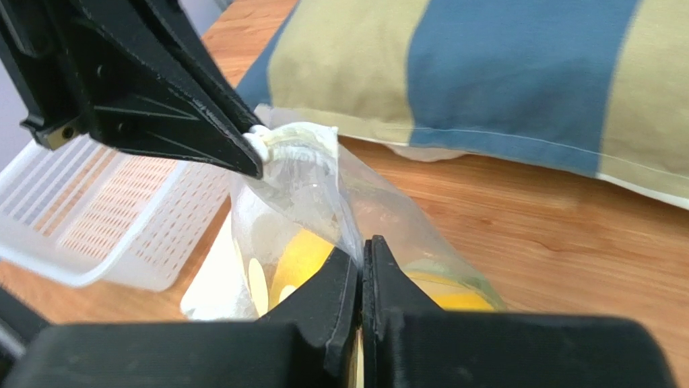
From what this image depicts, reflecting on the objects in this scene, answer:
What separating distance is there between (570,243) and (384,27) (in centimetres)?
24.2

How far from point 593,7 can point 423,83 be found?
0.441 ft

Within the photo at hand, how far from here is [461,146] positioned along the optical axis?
36.8cm

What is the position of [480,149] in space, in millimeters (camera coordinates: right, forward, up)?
(113, 357, 37)

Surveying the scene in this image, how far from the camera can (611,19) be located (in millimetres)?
266

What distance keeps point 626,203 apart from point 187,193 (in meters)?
0.412

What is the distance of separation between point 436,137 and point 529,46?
0.113 m

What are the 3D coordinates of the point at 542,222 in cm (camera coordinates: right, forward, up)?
(16.8, 36.1, -2.4)

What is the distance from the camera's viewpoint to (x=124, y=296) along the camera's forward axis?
52.1cm

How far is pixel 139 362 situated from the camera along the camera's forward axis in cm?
3.3

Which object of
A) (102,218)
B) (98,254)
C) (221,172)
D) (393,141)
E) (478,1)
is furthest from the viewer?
(102,218)

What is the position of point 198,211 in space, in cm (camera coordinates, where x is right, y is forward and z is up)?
(-16.4, 49.4, -1.9)

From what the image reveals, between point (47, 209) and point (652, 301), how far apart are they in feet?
2.417

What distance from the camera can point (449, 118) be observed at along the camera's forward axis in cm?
37.6

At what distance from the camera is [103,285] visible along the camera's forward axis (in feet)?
1.798

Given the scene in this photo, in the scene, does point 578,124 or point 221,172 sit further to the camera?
point 221,172

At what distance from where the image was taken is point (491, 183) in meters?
0.405

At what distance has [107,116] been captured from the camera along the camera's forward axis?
20.3 centimetres

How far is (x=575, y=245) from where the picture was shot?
338mm

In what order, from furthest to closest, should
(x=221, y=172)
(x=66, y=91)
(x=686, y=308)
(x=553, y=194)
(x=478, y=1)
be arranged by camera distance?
(x=221, y=172) > (x=553, y=194) > (x=478, y=1) > (x=686, y=308) > (x=66, y=91)

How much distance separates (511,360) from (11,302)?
29.95 inches

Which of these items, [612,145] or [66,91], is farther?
[612,145]

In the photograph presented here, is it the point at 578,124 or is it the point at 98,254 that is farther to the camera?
the point at 98,254
